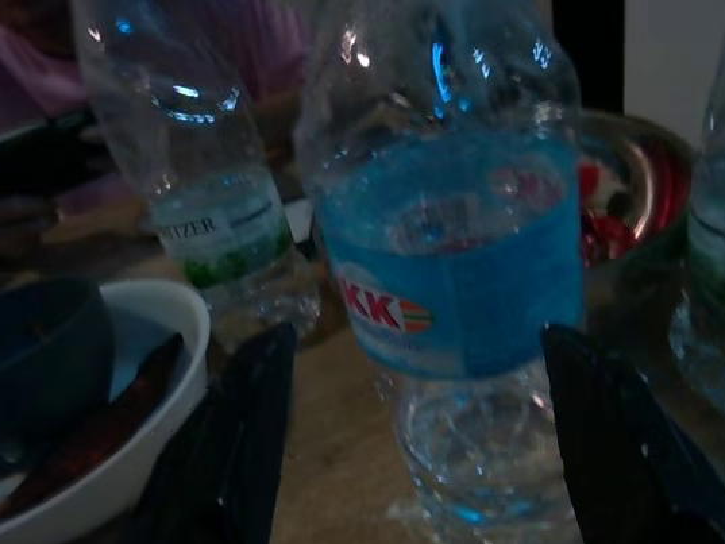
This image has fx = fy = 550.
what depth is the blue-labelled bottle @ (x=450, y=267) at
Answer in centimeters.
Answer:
It's 11.8 centimeters away.
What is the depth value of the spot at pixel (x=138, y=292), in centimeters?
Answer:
Estimated at 31.7 centimeters.
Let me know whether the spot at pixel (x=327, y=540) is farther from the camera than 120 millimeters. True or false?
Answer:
True.
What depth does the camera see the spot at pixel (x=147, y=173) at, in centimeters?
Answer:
Depth: 26.7 centimeters.
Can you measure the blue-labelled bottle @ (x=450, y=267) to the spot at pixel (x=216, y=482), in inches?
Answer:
I get 2.7 inches.
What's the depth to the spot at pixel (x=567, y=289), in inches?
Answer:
Roughly 5.1 inches from the viewpoint.
